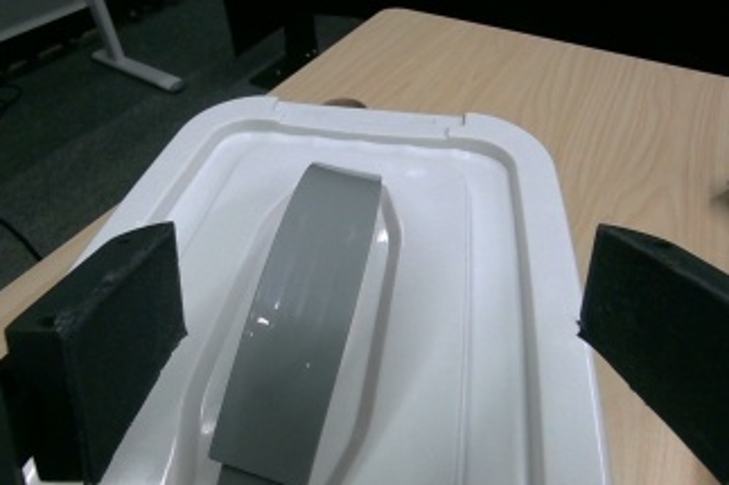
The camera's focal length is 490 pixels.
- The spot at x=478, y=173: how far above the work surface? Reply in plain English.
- It's 0.128 m up.
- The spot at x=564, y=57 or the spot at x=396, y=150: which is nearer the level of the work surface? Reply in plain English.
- It's the spot at x=564, y=57.
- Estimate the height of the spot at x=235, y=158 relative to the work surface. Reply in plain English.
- It's 0.124 m up.
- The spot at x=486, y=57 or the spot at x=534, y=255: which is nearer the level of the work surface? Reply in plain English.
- The spot at x=486, y=57 is lower.
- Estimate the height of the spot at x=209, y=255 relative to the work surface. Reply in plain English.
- It's 0.120 m up.
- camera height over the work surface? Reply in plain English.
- It's 0.263 m up.
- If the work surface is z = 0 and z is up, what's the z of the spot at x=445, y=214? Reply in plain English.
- It's 0.132 m up.
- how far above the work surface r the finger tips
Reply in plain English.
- The tips are 0.178 m up.
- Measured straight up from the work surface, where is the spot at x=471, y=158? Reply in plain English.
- It's 0.129 m up.
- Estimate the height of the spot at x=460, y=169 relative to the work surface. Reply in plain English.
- It's 0.129 m up.
